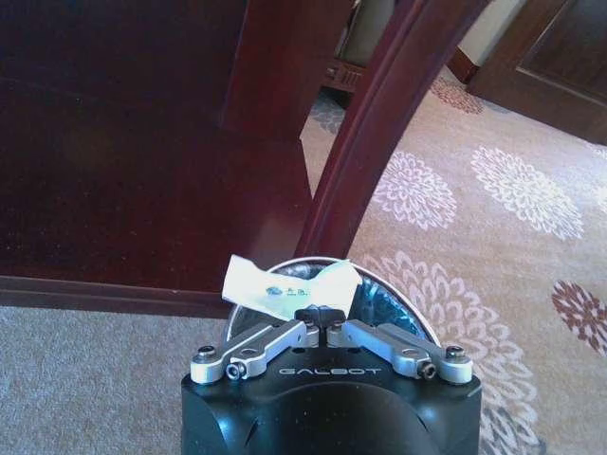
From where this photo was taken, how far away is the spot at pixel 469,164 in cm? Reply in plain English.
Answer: 124.8 cm, roughly.
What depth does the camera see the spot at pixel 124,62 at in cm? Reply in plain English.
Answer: Close to 69.1 cm.
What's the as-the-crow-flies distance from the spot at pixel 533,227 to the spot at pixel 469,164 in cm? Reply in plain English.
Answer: They're about 28.4 cm apart.
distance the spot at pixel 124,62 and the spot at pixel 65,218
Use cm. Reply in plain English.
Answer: Roughly 33.2 cm.
